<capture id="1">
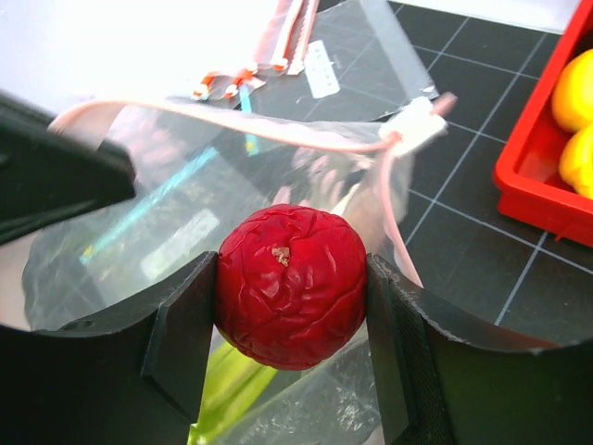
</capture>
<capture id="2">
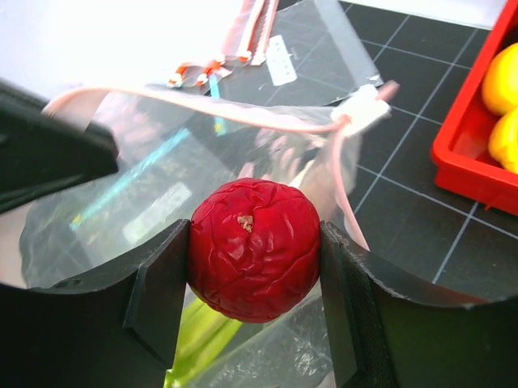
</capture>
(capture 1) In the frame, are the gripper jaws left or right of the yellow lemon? left
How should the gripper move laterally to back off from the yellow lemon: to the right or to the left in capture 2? left
